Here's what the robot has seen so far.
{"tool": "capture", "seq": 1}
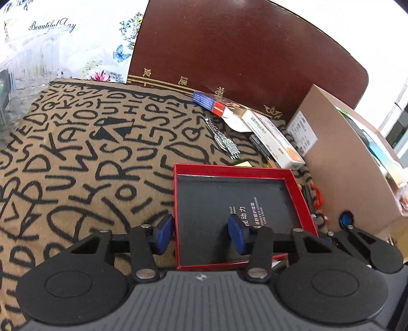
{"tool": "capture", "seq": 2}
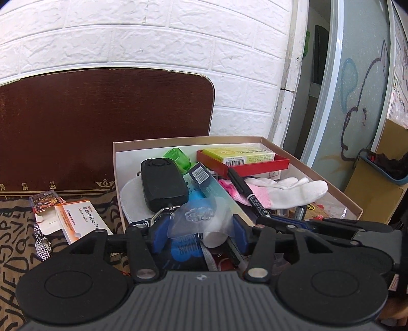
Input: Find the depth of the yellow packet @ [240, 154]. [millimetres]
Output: 306
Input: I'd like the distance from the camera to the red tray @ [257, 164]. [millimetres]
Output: 277
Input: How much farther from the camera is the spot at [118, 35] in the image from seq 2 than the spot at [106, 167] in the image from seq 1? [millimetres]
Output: 51
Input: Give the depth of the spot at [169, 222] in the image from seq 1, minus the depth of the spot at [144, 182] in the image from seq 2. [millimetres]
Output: -84
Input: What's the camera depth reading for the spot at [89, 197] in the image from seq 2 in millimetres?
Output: 312
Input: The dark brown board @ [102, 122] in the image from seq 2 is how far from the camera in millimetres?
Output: 279
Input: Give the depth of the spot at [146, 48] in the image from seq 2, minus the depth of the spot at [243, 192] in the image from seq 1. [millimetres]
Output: 104
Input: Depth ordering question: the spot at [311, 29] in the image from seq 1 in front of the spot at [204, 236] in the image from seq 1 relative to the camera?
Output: No
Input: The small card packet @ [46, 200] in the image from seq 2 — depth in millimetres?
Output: 248
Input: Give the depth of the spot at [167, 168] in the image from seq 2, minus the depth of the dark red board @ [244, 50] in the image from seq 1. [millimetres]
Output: -51
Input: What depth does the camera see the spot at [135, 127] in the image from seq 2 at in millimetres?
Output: 305
